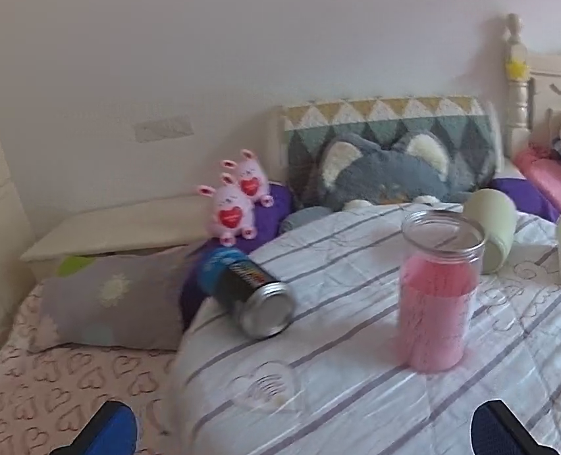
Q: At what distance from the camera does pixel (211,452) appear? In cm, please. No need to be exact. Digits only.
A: 30
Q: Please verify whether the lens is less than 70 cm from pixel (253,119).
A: nope
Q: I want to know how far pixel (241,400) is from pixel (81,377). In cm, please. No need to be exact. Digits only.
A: 92
